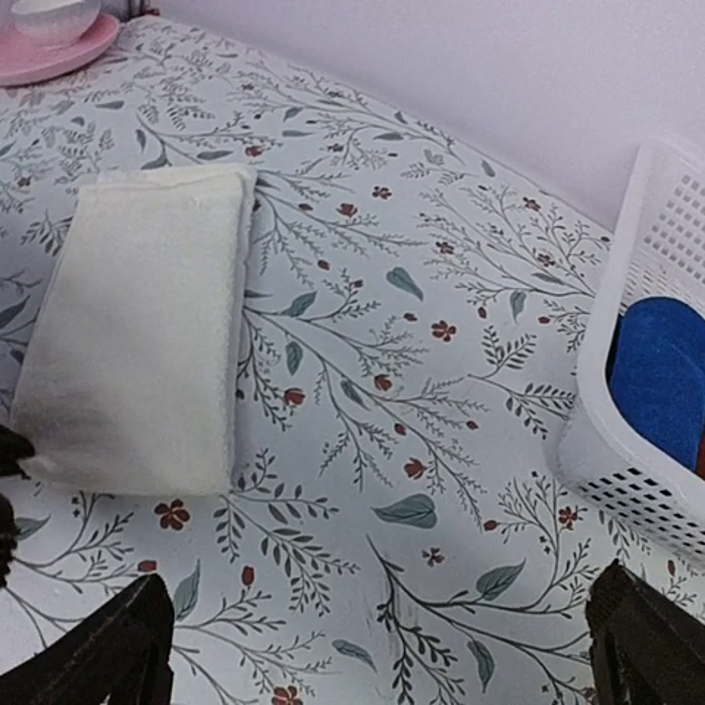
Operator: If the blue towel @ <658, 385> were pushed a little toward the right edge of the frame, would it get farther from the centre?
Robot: yes
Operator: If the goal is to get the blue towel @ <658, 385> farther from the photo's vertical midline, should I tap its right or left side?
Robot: left
